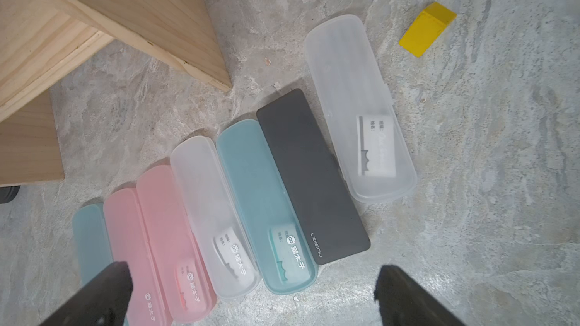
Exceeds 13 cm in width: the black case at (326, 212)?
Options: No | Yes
No
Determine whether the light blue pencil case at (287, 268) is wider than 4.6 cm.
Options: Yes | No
Yes
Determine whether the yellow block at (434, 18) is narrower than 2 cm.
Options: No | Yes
No
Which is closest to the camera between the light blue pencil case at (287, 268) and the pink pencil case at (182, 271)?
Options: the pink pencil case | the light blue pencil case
the light blue pencil case
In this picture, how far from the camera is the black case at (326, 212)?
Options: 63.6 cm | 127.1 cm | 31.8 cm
31.8 cm
